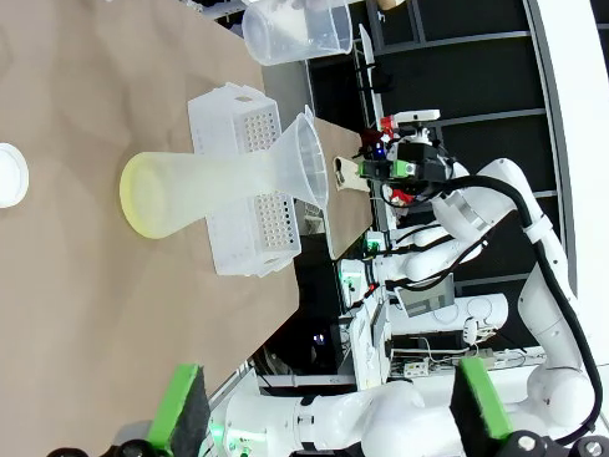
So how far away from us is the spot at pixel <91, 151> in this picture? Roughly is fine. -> 44 cm.
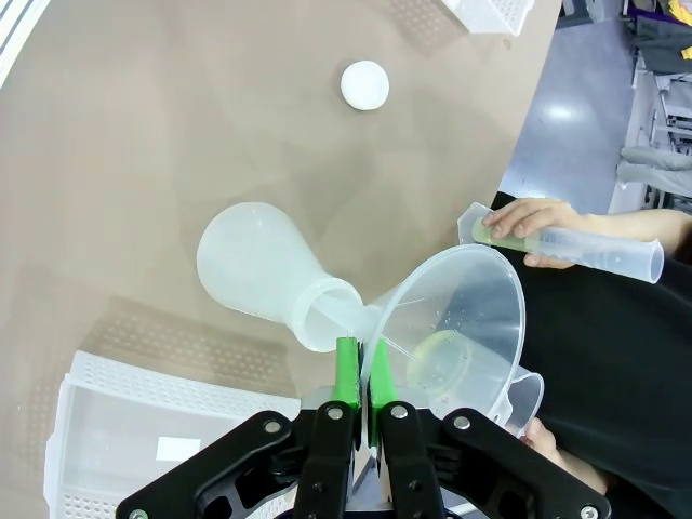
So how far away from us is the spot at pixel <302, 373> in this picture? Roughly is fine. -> 45 cm.
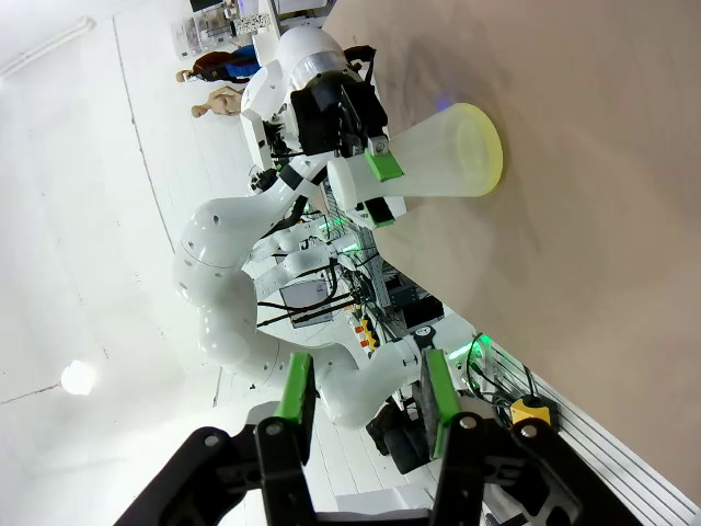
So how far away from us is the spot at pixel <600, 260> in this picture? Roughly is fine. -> 29 cm.
